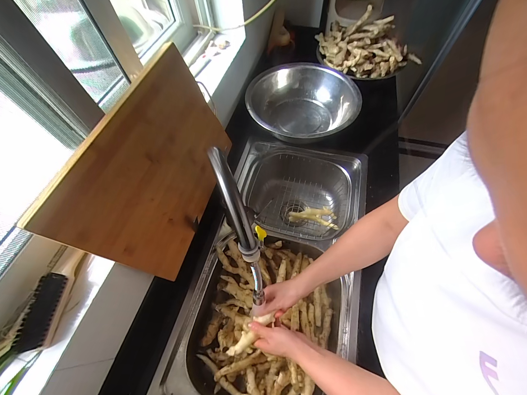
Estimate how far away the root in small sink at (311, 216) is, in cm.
75.5
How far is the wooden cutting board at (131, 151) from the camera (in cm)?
45.9
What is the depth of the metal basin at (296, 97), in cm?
81.7
